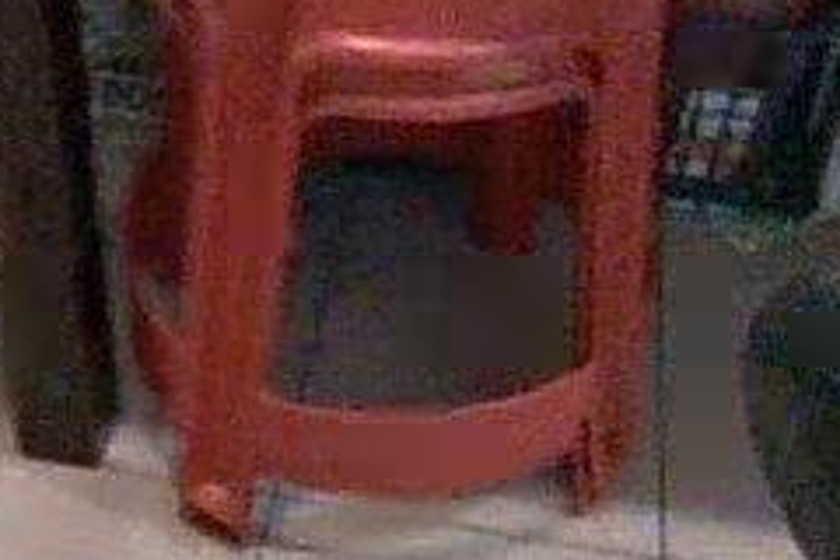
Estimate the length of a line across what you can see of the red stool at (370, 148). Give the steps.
True span ≈ 29.6 cm
Edge pixels: (167, 135), (652, 166)
Apparent span = √((652 - 167)² + (166 - 135)²) = 486 px
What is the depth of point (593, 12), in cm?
76.9
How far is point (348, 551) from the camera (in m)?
0.980
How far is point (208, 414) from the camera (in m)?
0.911
